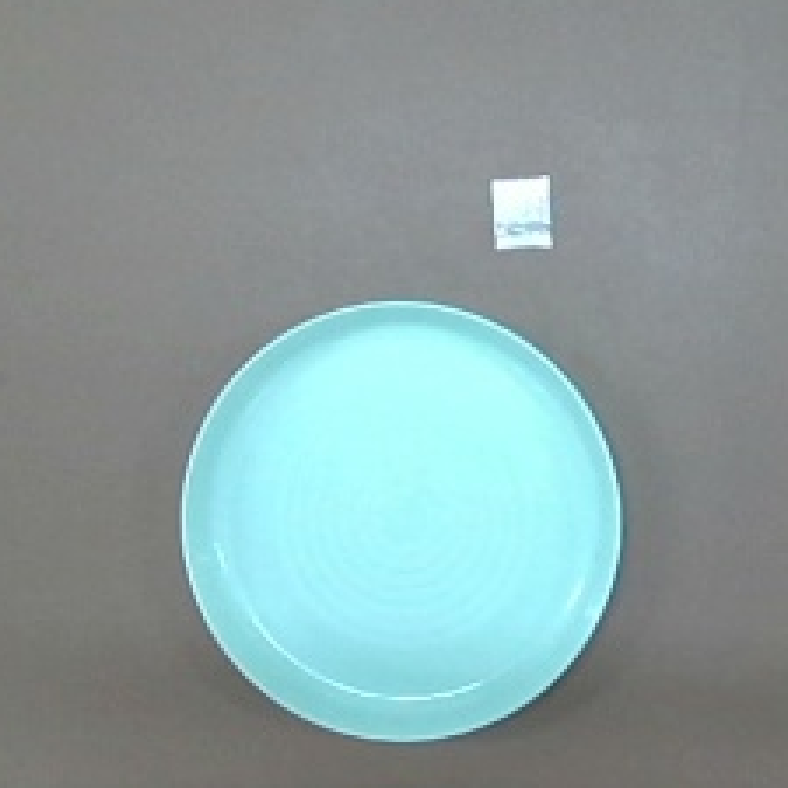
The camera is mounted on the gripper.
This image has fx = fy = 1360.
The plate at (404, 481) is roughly 7.2 inches across.
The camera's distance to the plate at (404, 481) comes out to 22.6 inches.
